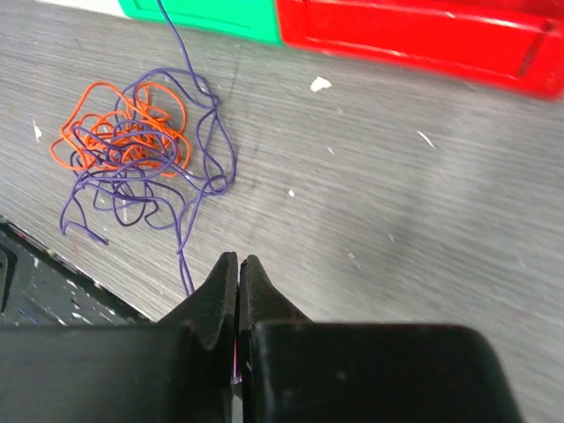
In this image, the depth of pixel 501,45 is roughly 14.5 cm.
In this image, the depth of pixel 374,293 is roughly 20.7 cm.
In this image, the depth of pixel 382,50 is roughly 16.9 cm.
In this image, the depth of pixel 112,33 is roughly 28.9 cm.
